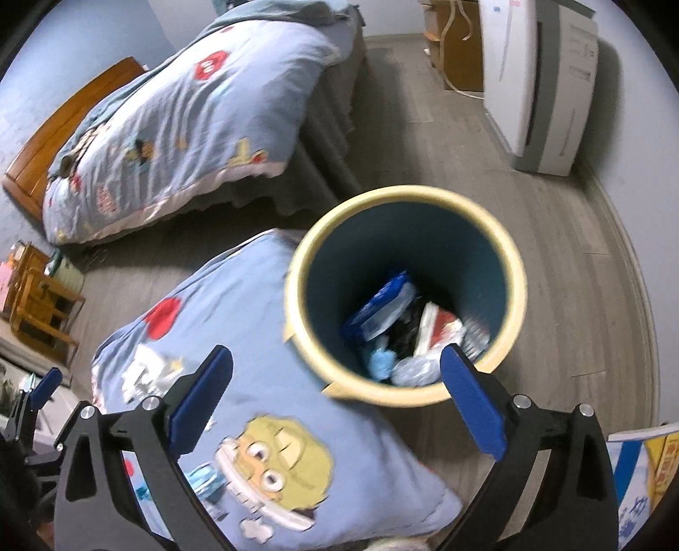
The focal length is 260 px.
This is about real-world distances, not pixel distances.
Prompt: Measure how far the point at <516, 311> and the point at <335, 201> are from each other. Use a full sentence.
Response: Going straight from the point at <516, 311> to the point at <335, 201> covers 43 cm.

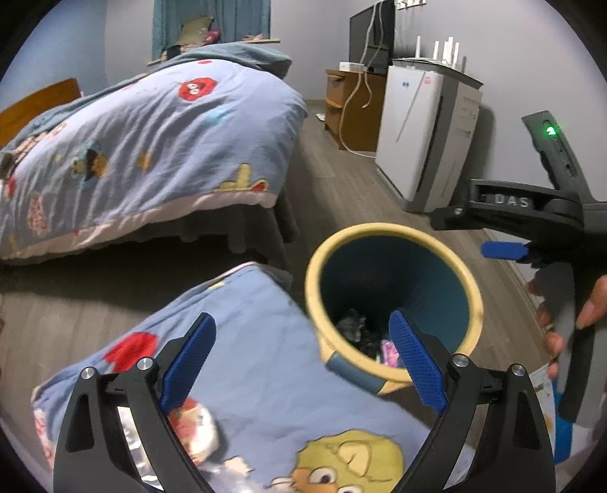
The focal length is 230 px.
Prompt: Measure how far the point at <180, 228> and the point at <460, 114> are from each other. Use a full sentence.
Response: Going straight from the point at <180, 228> to the point at <460, 114> covers 93 cm.

